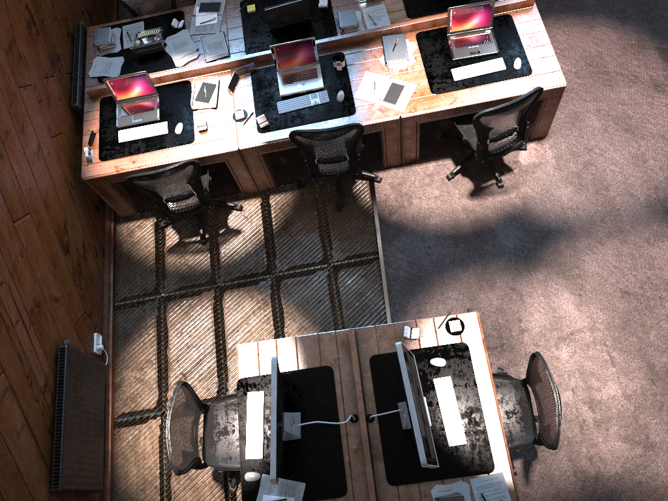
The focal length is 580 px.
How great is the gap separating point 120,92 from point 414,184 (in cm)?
274

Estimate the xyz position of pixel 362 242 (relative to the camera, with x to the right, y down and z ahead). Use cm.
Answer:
(25, -7, 517)

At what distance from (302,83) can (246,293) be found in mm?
1886

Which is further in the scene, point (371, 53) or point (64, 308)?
point (371, 53)

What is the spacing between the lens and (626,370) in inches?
176

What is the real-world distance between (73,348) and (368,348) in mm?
2316

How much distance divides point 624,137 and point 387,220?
2.29 m

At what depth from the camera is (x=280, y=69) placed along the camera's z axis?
502 cm

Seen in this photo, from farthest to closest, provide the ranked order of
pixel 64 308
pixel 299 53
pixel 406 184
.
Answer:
pixel 406 184
pixel 299 53
pixel 64 308

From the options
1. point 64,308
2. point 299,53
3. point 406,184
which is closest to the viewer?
point 64,308

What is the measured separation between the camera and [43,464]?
386 centimetres

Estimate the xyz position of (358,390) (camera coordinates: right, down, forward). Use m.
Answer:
(0.16, 0.93, 3.84)

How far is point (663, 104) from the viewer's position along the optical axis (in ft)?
17.5

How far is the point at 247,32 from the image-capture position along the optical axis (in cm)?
532

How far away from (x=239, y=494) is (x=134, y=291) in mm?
2011

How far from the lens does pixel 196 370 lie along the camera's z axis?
4895 mm

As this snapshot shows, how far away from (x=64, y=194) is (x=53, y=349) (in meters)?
1.33

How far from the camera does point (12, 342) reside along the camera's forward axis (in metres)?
3.77

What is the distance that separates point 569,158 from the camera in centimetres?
524

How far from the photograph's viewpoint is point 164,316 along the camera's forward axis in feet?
16.8

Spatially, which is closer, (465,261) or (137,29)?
(465,261)

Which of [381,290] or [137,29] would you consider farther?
[137,29]

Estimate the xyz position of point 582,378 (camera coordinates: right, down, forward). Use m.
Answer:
(1.93, 0.99, 4.49)
